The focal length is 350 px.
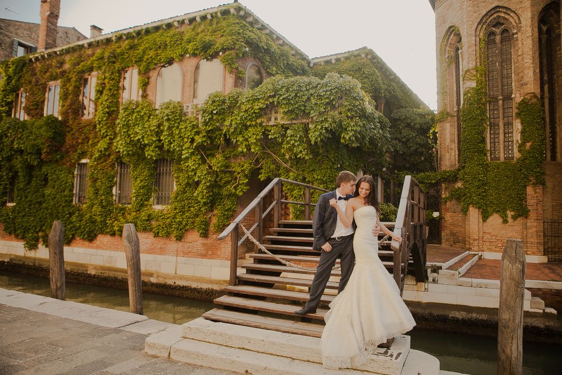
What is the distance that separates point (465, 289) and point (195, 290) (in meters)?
7.74

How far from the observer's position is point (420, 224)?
7305 mm

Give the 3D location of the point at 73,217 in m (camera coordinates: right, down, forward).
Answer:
(-8.31, 1.22, 13.85)

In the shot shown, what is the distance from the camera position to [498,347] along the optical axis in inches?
193

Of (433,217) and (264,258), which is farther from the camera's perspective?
(433,217)

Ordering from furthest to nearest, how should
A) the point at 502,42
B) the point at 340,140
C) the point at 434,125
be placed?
the point at 434,125 → the point at 502,42 → the point at 340,140

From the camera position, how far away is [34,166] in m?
15.2

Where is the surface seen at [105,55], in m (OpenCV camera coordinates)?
(-7.14, -5.37, 14.05)

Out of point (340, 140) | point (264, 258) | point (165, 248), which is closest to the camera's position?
point (264, 258)

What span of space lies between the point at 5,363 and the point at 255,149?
26.7ft

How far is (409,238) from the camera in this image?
19.4ft

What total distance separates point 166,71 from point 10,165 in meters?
8.69

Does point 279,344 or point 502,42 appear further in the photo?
point 502,42

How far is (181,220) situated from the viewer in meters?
11.9

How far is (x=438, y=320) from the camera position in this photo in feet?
26.7

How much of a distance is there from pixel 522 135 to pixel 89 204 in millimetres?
17127

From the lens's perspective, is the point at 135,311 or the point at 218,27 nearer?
the point at 135,311

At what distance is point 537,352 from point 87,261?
1419cm

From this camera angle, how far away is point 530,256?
496 inches

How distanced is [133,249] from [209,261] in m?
4.53

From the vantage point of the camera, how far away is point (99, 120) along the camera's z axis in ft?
44.4

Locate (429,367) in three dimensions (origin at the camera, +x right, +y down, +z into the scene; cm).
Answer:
(143, 174, 334)

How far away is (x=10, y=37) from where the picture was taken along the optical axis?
21281 mm
